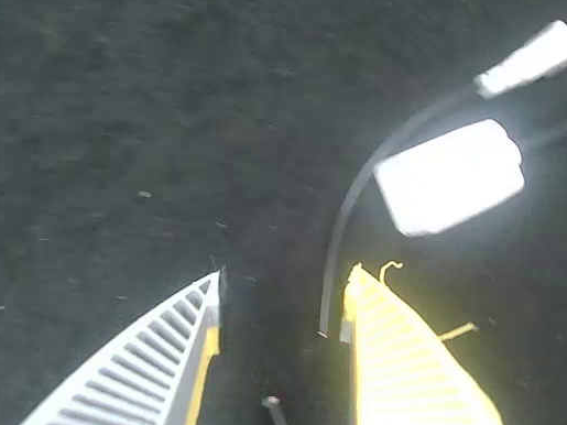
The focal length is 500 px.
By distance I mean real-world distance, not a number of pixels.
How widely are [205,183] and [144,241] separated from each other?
29 mm

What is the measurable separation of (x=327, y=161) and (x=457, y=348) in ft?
0.284

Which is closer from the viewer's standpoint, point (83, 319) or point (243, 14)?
point (83, 319)

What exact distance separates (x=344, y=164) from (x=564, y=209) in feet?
0.327

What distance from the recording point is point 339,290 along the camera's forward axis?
0.182 metres

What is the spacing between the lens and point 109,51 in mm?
171

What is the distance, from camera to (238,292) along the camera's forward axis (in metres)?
0.172

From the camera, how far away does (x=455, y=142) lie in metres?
0.180

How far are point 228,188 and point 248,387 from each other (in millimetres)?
68

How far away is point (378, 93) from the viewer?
195 mm

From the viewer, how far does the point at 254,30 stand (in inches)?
7.30

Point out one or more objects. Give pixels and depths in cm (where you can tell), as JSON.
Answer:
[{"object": "black cable", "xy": [334, 248]}, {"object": "white outlet socket", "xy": [448, 176], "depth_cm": 17.7}, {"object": "loose two-prong plug", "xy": [534, 57], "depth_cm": 20.0}]

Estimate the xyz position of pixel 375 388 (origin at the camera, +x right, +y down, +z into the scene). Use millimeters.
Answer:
(17, 31, 90)

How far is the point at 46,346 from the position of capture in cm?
15.5

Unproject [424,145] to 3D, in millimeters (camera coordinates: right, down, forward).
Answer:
(49, -23, 176)

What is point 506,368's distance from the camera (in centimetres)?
19.6

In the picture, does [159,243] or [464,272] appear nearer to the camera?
[159,243]
